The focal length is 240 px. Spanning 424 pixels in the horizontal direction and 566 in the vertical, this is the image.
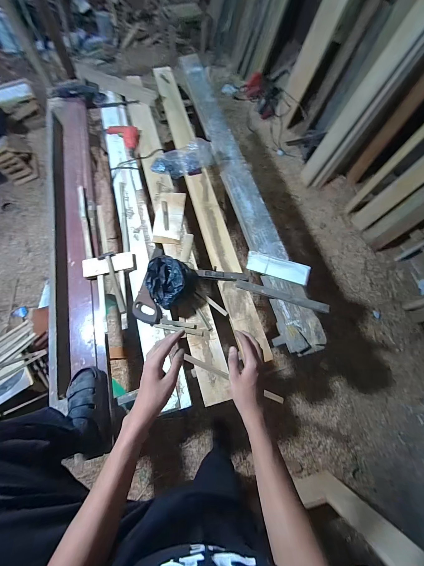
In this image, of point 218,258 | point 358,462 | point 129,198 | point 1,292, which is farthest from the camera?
point 1,292

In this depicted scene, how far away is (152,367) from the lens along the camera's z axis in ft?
1.380

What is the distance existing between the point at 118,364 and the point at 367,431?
1.456m

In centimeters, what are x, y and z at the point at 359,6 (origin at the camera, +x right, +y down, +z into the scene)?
(90.9, -169.8, 147.0)

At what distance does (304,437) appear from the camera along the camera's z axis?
1.319 metres

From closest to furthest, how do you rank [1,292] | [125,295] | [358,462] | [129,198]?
[125,295], [129,198], [358,462], [1,292]

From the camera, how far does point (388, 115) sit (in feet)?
4.966

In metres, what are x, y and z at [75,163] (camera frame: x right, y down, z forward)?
(-0.740, -0.649, 1.298)

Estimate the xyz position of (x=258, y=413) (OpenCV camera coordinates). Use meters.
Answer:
(0.083, 0.232, 0.424)

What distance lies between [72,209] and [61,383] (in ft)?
2.575

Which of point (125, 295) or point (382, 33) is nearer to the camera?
point (125, 295)

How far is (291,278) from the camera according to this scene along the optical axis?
1.011 m

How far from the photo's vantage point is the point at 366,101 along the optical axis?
1.379m

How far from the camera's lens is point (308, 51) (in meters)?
1.723

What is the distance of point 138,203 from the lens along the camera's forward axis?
119.7cm

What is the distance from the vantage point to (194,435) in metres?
1.294

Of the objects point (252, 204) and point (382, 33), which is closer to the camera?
point (252, 204)

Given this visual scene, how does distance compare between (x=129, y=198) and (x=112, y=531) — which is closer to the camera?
(x=112, y=531)

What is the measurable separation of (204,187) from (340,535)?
188.3 centimetres

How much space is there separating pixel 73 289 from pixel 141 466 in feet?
3.207

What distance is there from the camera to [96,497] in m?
0.337

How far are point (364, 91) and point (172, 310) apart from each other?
1628 millimetres

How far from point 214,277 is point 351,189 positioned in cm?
153.5
